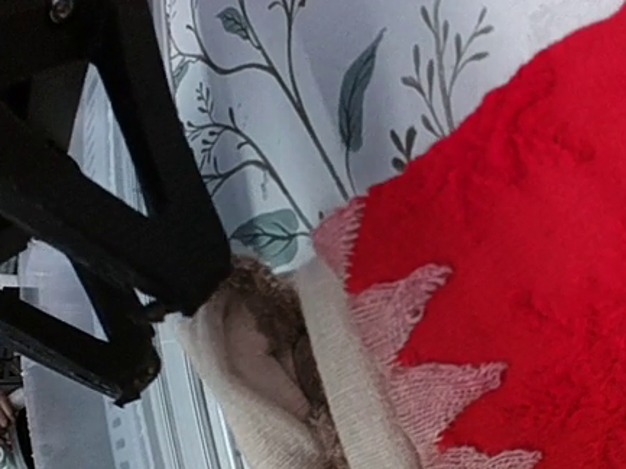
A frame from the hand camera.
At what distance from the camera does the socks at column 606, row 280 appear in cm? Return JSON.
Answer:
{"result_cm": 5.9}
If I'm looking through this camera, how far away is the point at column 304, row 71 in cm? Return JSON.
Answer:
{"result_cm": 12.6}
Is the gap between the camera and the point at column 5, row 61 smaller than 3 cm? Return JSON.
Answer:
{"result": false}
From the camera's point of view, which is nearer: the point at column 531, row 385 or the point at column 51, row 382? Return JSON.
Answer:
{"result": "point at column 531, row 385"}
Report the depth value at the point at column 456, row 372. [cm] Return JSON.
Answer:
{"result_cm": 7.1}
